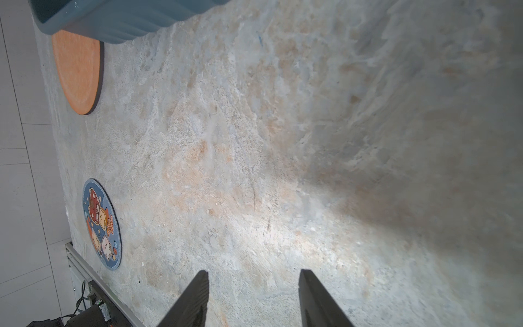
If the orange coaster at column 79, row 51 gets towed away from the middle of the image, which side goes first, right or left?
Left.

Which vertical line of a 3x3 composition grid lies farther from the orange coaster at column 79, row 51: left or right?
Right.

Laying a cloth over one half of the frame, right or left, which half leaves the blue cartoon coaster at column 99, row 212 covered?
Left.

